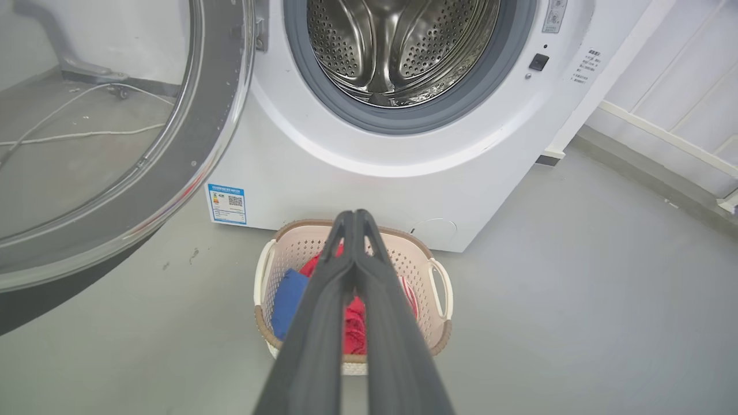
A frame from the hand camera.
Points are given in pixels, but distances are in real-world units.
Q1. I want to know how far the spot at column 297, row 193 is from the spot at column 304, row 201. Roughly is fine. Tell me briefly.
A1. Roughly 1 inch.

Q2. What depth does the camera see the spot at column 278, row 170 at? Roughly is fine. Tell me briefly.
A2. It's roughly 21 inches from the lens.

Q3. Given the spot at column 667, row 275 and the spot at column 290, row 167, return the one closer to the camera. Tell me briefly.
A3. the spot at column 290, row 167

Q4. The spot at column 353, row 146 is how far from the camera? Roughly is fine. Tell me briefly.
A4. 20 inches from the camera.

